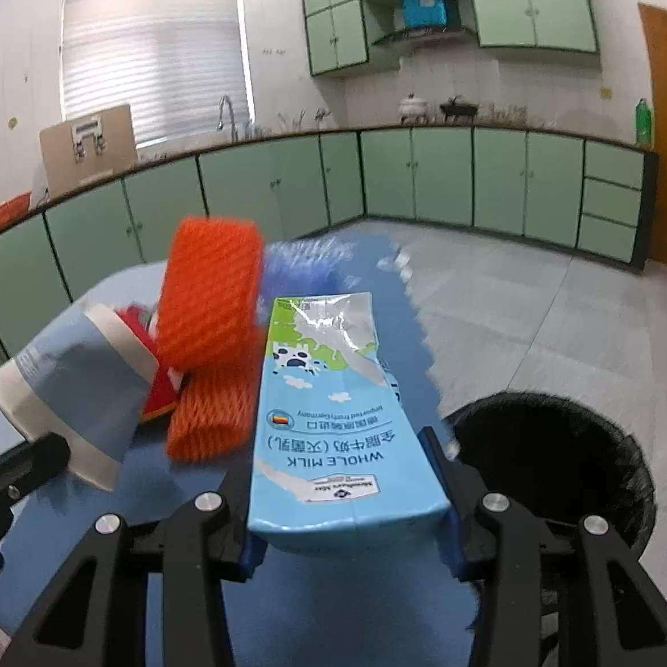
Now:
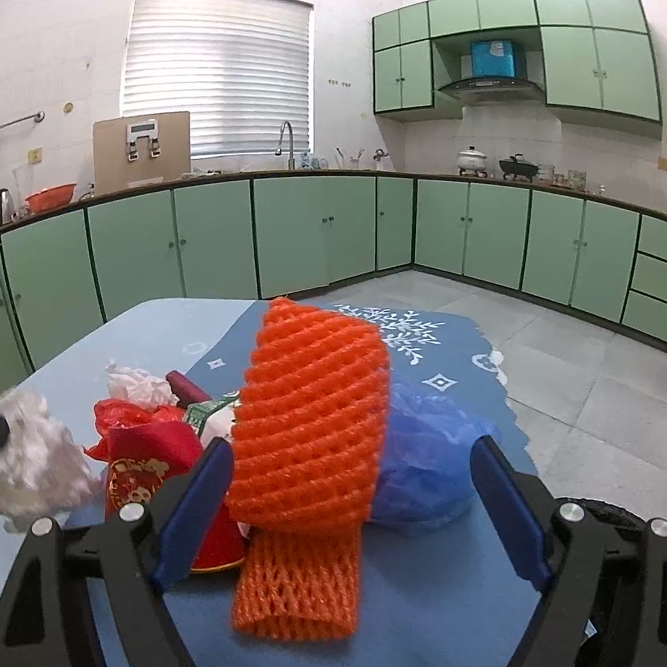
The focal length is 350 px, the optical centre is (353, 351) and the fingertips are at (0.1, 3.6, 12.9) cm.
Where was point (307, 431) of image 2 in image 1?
[201, 290]
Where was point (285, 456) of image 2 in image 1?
[188, 309]
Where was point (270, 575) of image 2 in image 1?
[189, 405]
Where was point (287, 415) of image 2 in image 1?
[193, 281]
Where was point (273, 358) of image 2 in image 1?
[181, 253]
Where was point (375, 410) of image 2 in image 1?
[247, 267]
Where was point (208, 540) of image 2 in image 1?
[149, 391]
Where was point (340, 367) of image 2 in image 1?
[224, 248]
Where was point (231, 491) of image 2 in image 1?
[160, 340]
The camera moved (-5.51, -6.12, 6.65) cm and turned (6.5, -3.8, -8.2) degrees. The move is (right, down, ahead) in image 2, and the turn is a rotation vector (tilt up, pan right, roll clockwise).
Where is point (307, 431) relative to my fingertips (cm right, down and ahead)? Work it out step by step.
Match in image 1: (201, 290)
Lens distortion: too large to triangulate
Estimated depth ≈ 13.9 cm
Right of the camera = (x - centre x) · depth / focal length = (307 - 353) · 13.9 / 350 = -1.8 cm
Down from the camera = (y - centre y) · depth / focal length = (431 - 351) · 13.9 / 350 = 3.2 cm
Offset = (right, down, depth) - fingertips = (-1.8, 3.2, 13.9) - (0.1, 3.6, 12.9) = (-1.9, -0.4, 1.0) cm
Would the fingertips close on that exact spot? maybe
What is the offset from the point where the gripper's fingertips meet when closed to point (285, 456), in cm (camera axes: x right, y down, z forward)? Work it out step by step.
Match in image 1: (188, 309)
Lens distortion: too large to triangulate
Estimated depth ≈ 13.5 cm
Right of the camera ≈ -2.7 cm
Down from the camera ≈ 4.3 cm
Offset = (right, down, depth) - fingertips = (-2.7, 4.3, 13.5) - (0.1, 3.6, 12.9) = (-2.8, 0.7, 0.6) cm
Would the fingertips close on that exact spot? maybe
